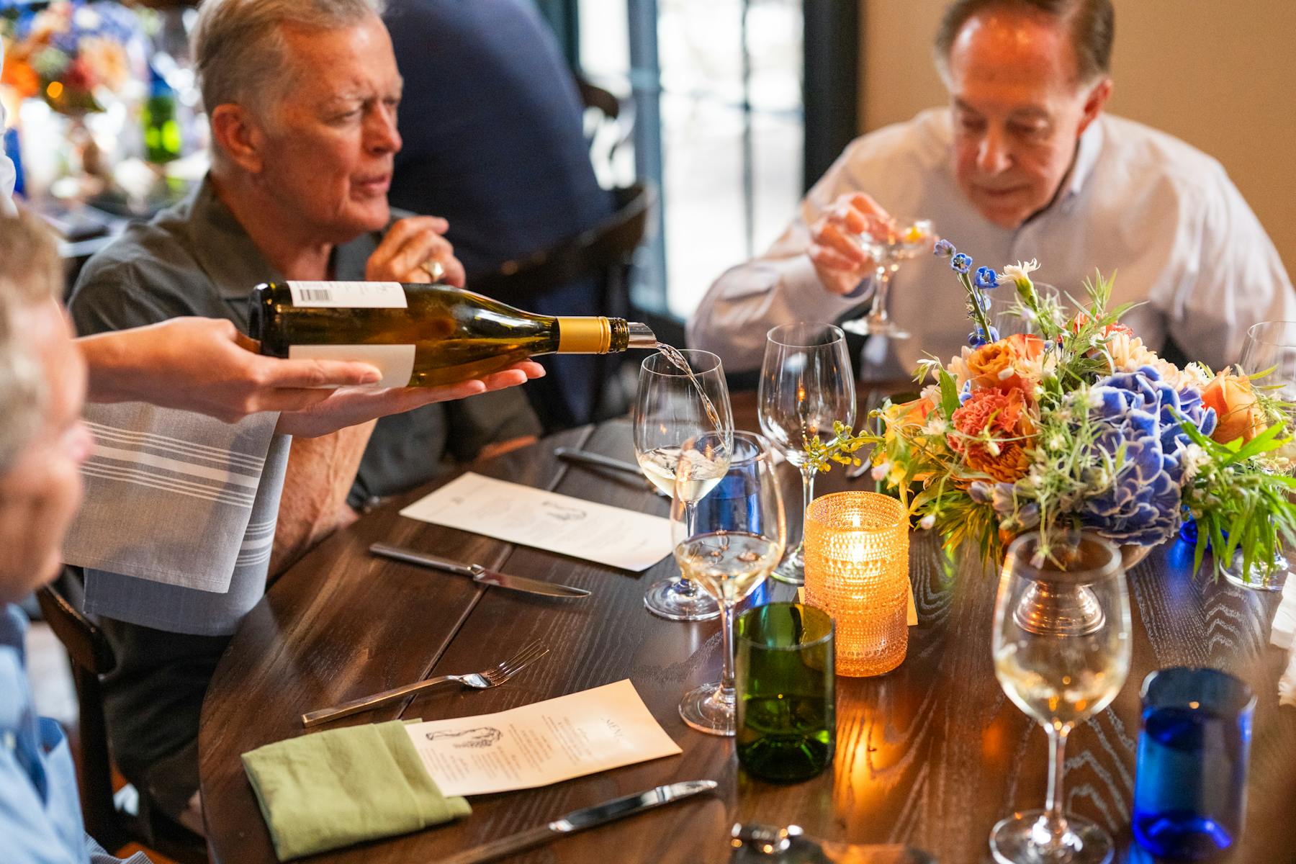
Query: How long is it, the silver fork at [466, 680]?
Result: Estimated 18 cm.
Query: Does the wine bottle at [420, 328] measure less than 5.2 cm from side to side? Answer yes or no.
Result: no
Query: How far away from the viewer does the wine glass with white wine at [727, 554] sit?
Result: Maybe 128 cm.
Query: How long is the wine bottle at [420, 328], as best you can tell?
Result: I'd say 31 cm.
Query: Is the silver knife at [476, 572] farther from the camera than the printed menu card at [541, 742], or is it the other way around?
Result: The silver knife is the more distant one.
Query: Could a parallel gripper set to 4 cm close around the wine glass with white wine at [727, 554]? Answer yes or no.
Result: no
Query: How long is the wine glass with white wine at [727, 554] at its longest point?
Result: I'd guess 21 cm.
